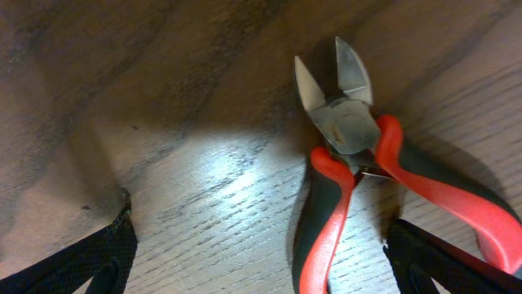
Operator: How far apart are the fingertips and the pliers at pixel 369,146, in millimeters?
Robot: 52 millimeters
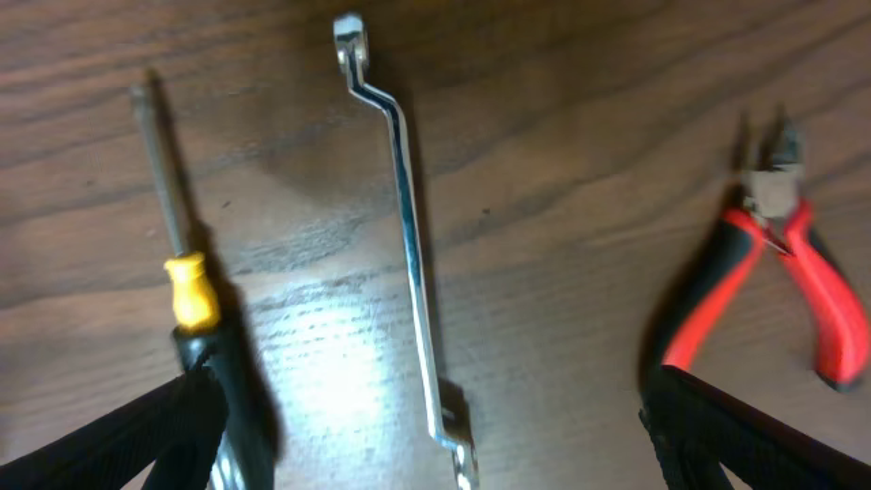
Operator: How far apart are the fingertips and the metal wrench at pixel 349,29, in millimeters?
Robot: 95 millimeters
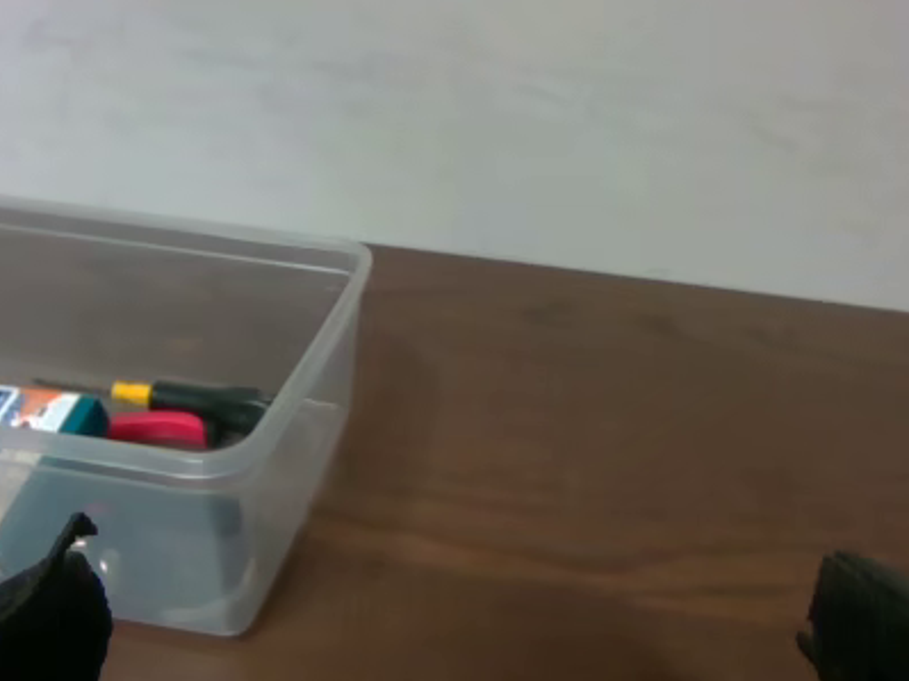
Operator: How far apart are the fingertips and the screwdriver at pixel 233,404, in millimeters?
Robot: 300 millimeters
